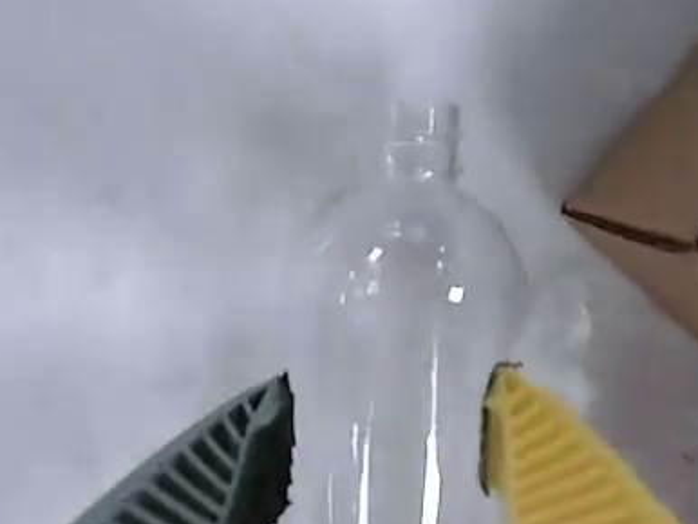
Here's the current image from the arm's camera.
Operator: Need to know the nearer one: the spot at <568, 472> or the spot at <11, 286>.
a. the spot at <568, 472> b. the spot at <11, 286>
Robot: a
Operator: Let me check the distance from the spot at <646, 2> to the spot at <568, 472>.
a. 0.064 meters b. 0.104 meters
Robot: b
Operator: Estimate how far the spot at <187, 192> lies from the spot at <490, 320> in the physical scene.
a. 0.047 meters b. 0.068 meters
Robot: b
